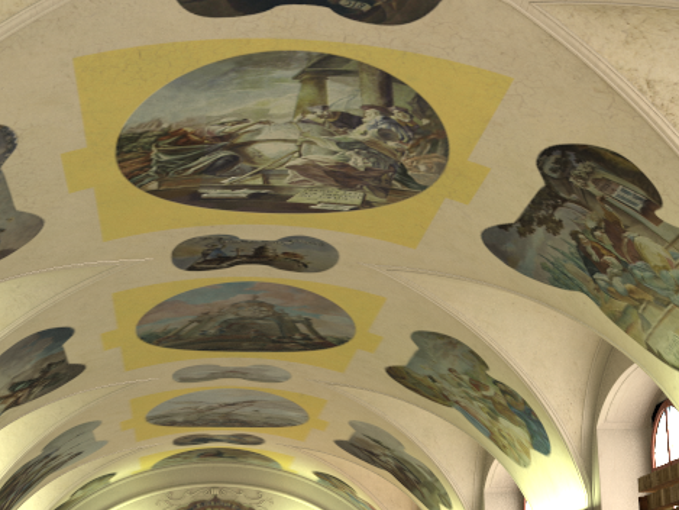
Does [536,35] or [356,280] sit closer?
[536,35]

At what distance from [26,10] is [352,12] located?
9.53 feet

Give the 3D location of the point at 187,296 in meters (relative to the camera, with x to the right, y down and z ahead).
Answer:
(-2.43, 0.67, 20.71)

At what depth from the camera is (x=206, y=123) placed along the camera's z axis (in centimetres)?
1437

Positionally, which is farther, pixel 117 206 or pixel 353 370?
pixel 353 370

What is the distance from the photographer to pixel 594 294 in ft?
53.9

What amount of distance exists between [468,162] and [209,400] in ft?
50.3

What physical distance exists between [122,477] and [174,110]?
80.5ft

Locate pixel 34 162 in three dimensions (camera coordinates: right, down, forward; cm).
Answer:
(-329, -97, 1416)

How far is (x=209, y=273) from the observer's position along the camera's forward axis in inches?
774

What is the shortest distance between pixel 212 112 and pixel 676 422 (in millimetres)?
9474

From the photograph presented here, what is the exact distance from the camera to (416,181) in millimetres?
15714

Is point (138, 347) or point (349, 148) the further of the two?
point (138, 347)

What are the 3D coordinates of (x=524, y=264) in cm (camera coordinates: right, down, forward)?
(244, 13, 1687)

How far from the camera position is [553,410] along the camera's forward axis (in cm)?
2056

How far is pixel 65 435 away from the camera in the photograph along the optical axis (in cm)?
2776

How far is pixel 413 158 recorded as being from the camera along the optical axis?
15.1m

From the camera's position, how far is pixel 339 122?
568 inches

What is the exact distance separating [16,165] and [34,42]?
2567mm

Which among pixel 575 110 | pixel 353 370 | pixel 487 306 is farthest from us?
pixel 353 370

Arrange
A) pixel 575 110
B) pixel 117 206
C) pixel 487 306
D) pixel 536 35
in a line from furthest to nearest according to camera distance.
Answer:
pixel 487 306
pixel 117 206
pixel 575 110
pixel 536 35

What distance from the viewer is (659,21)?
11392 mm

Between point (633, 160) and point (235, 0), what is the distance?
14.4 feet
